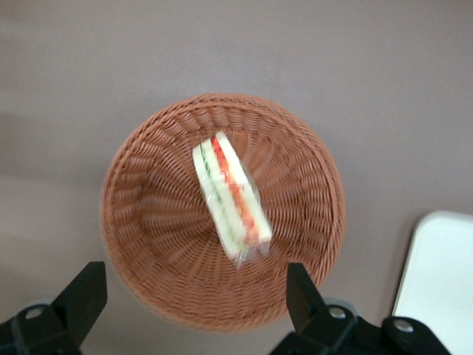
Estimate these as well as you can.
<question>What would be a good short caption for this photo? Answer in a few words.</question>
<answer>Wrapped sandwich in a wicker basket</answer>
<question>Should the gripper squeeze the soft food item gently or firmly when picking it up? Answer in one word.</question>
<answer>Gently</answer>
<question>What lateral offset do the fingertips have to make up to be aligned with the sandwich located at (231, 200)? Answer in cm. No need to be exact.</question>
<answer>For the sandwich located at (231, 200): 2 cm to the right.</answer>
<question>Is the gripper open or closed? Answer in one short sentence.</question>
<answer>The gripper is open.</answer>
